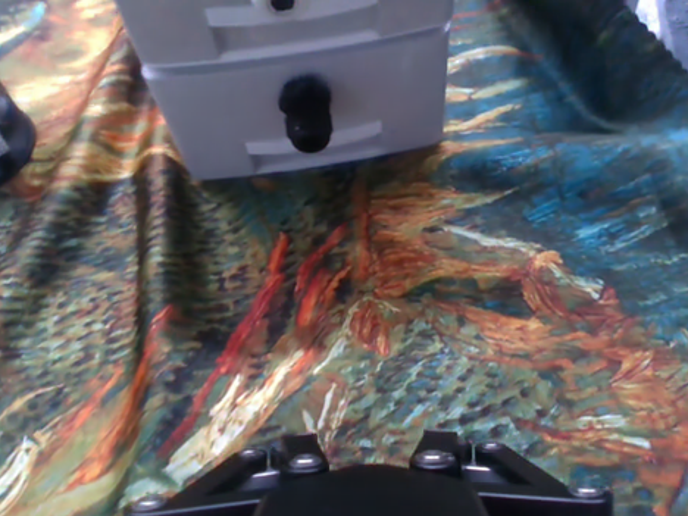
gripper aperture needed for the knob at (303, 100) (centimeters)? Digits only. 2.3
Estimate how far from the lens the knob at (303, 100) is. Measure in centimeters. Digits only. 35.2
